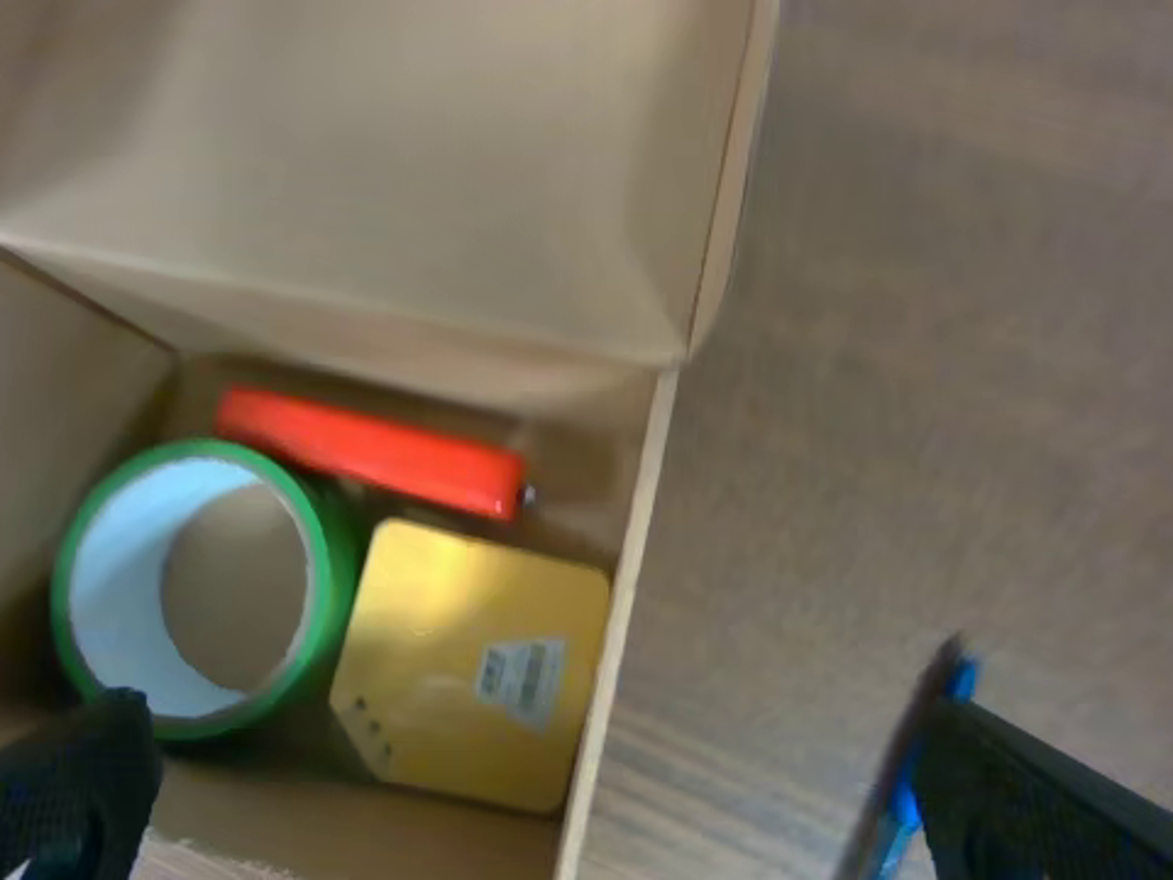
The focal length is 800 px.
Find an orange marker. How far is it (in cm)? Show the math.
Position in the image: (455, 473)
Opposite edges: (218, 413), (526, 490)
Size in pixels = sqrt((526 - 218)^2 + (490 - 413)^2) = 317 px
True size ≈ 10.4 cm
Distance from the camera = focal length * true size / size in pixels = 800 * 10.4 / 317 = 26.2 cm
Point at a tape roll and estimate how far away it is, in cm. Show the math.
Position in the image: (118, 649)
Opposite edges: (73, 521), (331, 662)
Size in pixels = sqrt((331 - 73)^2 + (662 - 521)^2) = 294 px
True size ≈ 9.1 cm
Distance from the camera = focal length * true size / size in pixels = 800 * 9.1 / 294 = 24.8 cm
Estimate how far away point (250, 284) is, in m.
0.203
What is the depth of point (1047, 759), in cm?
7.5
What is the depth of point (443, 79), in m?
0.209
